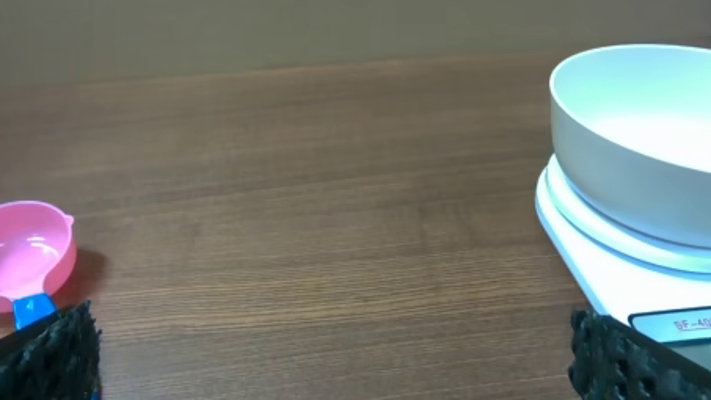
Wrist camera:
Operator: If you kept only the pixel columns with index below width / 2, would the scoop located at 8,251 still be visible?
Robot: yes
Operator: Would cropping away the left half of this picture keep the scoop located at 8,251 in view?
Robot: no
